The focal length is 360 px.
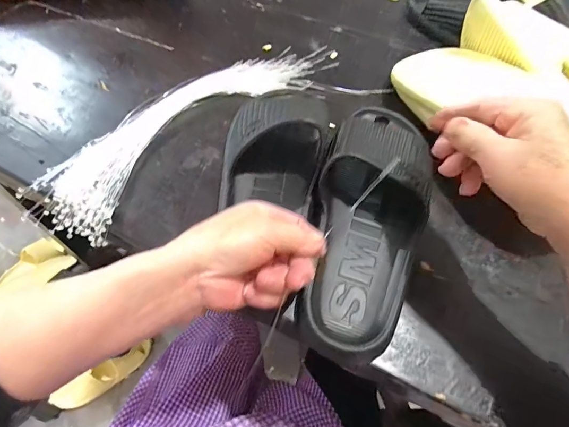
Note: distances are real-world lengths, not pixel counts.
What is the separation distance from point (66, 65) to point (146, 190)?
10.08 inches

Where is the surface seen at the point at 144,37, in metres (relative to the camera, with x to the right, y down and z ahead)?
(-0.212, -0.265, 0.527)

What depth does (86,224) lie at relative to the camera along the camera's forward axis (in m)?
0.349

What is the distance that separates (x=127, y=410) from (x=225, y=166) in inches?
16.50

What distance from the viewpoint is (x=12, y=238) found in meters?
1.306

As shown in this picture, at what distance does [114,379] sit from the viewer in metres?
1.036

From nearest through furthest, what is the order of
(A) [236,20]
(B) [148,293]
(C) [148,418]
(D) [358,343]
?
1. (B) [148,293]
2. (D) [358,343]
3. (C) [148,418]
4. (A) [236,20]

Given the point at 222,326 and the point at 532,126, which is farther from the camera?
the point at 222,326

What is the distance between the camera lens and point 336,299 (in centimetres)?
31.7

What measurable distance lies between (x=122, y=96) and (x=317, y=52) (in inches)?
10.96

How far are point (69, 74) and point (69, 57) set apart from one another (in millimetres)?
41

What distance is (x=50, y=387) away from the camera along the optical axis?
231mm

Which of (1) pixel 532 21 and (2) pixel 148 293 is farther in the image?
(1) pixel 532 21

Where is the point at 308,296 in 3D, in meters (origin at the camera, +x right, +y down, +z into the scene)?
(0.020, 0.072, 0.311)

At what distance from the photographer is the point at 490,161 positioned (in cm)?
24.4

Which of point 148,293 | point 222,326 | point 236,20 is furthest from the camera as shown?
point 222,326

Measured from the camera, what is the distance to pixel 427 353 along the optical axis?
0.315 metres

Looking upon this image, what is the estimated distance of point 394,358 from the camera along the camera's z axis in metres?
0.309

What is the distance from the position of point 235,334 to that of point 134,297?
464 millimetres

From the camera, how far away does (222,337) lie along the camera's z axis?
0.647m

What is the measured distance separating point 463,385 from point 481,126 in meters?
0.207

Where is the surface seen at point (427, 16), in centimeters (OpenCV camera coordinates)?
(20.9, -29.1, 54.0)

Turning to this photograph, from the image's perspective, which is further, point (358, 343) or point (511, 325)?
point (511, 325)
